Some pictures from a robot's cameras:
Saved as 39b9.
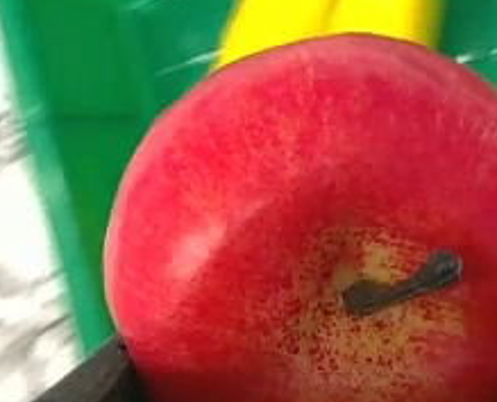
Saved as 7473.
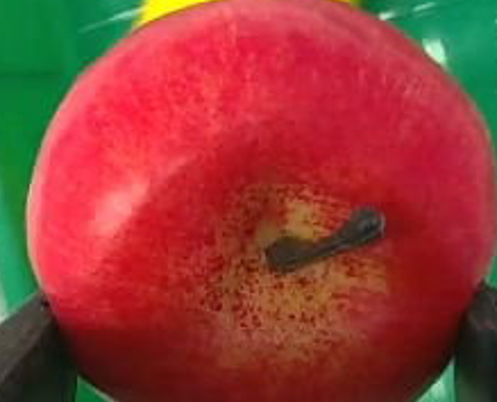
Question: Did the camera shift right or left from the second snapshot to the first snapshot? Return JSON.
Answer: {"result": "left"}

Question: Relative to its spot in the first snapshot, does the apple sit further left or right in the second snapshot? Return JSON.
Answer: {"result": "left"}

